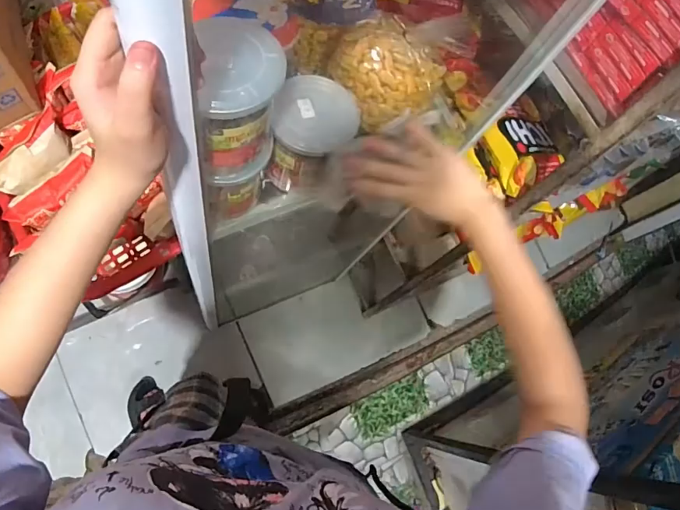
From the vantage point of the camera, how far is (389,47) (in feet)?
1.46

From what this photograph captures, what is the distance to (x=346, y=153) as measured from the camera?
1.376ft

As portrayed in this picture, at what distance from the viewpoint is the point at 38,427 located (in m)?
0.97

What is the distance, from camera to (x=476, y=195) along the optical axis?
42.0 centimetres

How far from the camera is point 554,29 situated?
380 millimetres

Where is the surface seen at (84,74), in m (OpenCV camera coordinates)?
(-0.121, -0.091, 0.197)

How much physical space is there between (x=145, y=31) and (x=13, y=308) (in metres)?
0.18

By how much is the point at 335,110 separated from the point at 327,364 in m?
0.93

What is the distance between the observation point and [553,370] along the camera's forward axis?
1.125 feet

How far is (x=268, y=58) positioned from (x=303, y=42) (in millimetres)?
222

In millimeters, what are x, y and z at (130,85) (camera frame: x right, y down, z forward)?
(-90, -77, 187)

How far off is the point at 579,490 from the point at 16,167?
2.234ft

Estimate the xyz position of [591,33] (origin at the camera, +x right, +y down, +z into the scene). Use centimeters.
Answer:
(27.0, -22.6, 40.5)

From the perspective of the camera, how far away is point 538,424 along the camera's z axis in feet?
1.08

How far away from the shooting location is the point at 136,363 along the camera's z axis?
116.3cm

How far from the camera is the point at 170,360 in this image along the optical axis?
116.8cm
